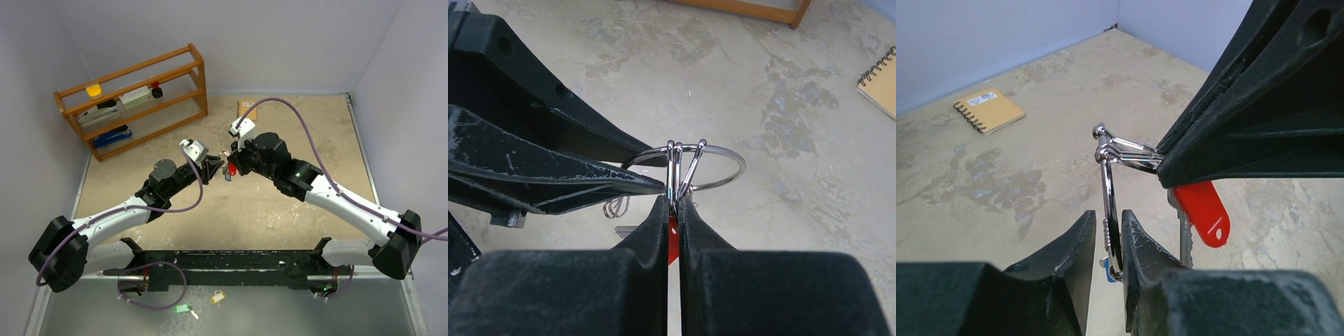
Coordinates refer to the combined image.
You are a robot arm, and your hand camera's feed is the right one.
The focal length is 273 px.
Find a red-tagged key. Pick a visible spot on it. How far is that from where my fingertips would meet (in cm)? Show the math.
Where the fingertips would meet: at (1108, 216), depth ≈ 14.8 cm
Red-tagged key: at (1204, 210), depth ≈ 13.5 cm
Forward = object depth − fingertip depth = 13.5 − 14.8 = -1.3 cm
Right of the fingertips ≈ 4.8 cm
Down from the fingertips ≈ -0.5 cm
Total distance = √(forward² + right² + down²) = √((-1.3)² + 4.8² + (-0.5)²) = 5.0 cm
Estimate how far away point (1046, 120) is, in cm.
49.9
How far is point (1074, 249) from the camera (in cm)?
9.0
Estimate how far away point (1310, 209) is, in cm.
42.8
